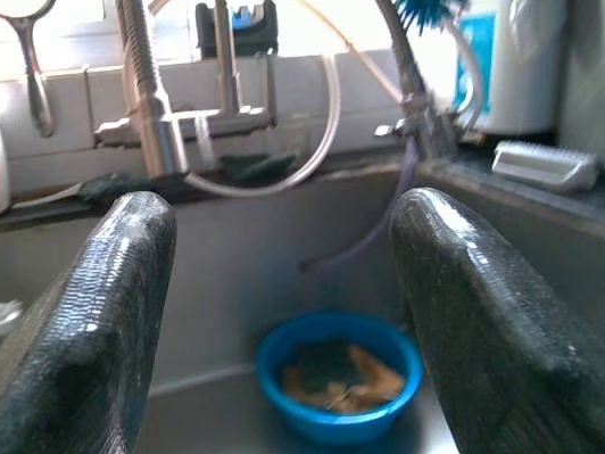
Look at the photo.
Is the blue bowl at <324, 427> narrow enough to fit in a gripper that opens to 10cm?
a) No b) Yes
Answer: a
Looking at the faucet, would the blue bowl at <324, 427> have to come closer to the camera or go farther from it to end up there?
a) farther b) closer
Answer: b
Which horizontal direction does the faucet take toward the blue bowl at <324, 427> in this image, right or left?
a) left b) right
Answer: b
Take the blue bowl at <324, 427> as the reference point: in the frame, is the faucet up or down from it?
a) up b) down
Answer: a
